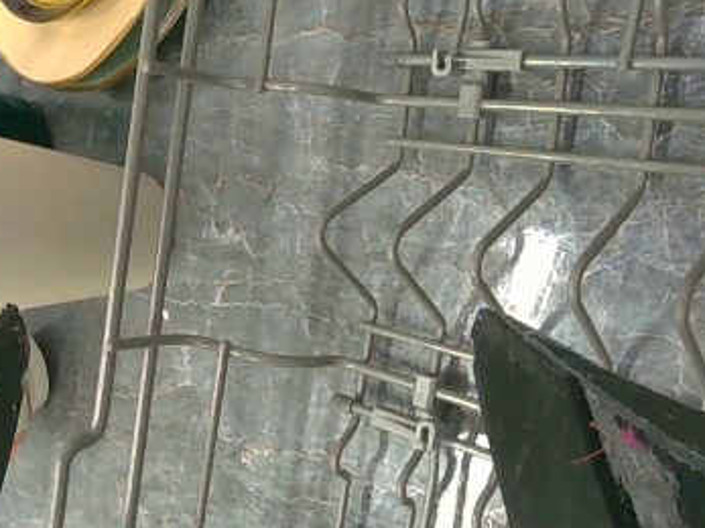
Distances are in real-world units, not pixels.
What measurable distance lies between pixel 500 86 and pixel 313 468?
0.169 metres

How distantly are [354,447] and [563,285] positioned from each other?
0.353ft

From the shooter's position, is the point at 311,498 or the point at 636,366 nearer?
the point at 636,366

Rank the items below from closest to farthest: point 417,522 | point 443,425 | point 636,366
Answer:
point 636,366 → point 443,425 → point 417,522

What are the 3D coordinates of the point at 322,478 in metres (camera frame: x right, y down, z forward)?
(-0.013, 0.087, 0.330)

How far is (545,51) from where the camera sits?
271 mm

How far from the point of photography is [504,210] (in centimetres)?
28.1

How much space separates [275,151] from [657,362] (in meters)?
0.173

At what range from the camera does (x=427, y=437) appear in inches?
11.11

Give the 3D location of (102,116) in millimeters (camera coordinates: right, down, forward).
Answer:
(-136, -80, 418)

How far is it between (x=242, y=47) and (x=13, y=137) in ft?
0.529

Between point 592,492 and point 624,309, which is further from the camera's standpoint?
point 624,309

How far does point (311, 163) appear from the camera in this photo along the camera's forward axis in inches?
13.06

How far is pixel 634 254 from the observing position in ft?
0.841

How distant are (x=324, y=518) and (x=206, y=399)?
0.081 m

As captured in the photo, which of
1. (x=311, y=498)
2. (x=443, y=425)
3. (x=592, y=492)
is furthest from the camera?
(x=311, y=498)

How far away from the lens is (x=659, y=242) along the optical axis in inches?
9.93

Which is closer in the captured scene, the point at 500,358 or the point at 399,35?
the point at 500,358

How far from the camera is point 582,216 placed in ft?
0.871

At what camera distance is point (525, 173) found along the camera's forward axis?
0.277 m

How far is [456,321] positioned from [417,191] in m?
0.050

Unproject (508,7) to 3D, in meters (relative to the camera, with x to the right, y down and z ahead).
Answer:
(0.054, -0.089, 0.279)

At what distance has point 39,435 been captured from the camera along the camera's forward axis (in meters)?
0.455
